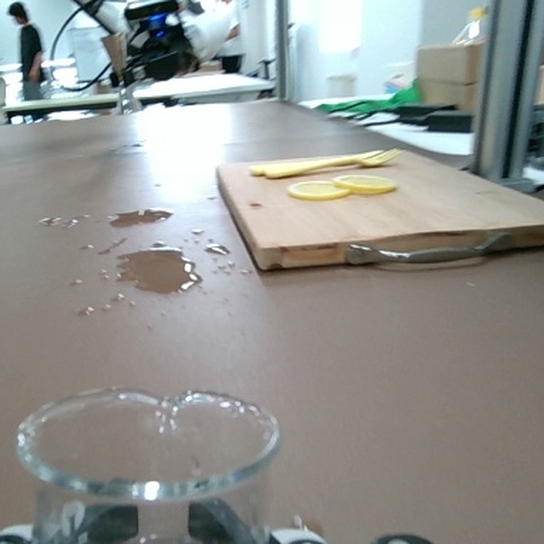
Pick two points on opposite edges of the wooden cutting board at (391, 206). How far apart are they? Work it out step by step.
Real span: about 24.5 cm
Endpoints: (235, 217), (532, 197)
Apparent span = sqrt((532 - 235)^2 + (217 - 197)^2) = 298 px
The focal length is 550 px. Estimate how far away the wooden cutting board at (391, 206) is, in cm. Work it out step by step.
Depth = focal length * real span / apparent span = 550 * 24.5 / 298 = 45.2 cm
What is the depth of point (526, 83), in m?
0.51
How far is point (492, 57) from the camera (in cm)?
51.7
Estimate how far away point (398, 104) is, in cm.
121.2
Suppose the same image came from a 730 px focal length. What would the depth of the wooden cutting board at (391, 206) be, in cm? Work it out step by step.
Depth = focal length * real span / apparent span = 730 * 24.5 / 298 = 60.0 cm
